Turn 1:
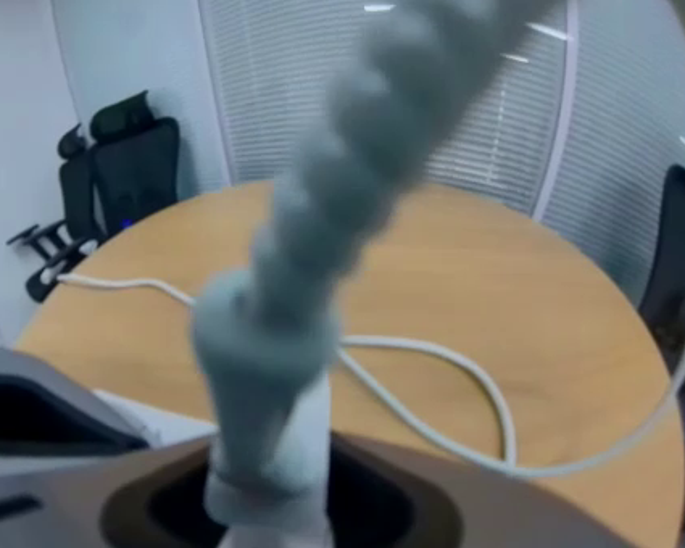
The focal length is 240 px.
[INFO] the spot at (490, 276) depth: 306 millimetres
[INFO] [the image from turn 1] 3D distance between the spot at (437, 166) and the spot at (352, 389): 743 millimetres
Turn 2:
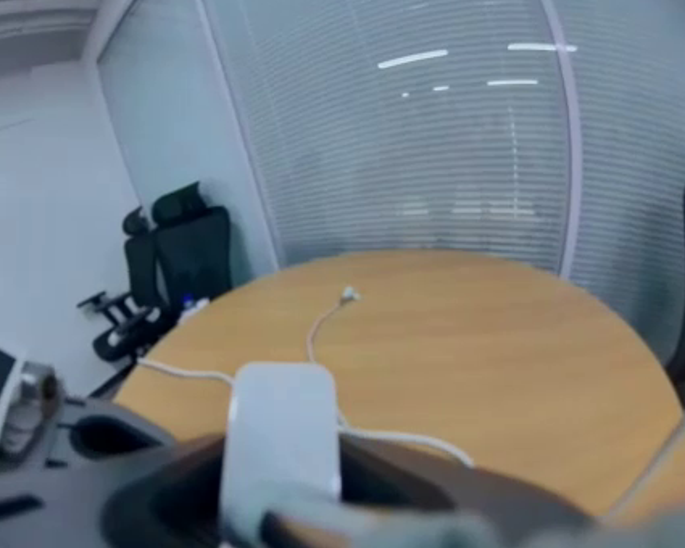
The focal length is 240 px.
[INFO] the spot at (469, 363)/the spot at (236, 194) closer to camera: the spot at (469, 363)
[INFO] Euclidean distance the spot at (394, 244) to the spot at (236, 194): 725 millimetres
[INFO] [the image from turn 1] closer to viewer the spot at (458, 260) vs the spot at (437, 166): the spot at (458, 260)
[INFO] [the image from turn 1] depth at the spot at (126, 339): 172 millimetres
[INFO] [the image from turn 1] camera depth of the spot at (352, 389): 162 millimetres
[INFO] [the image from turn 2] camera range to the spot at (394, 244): 870 millimetres
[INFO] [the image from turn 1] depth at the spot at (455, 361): 188 millimetres
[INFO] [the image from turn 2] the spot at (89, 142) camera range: 1046 millimetres
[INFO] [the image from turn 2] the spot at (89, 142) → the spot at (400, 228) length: 2056 millimetres
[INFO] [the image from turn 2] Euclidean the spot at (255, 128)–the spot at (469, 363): 1014 millimetres
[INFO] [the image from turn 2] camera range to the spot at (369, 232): 888 millimetres
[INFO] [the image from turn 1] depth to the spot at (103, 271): 276 millimetres
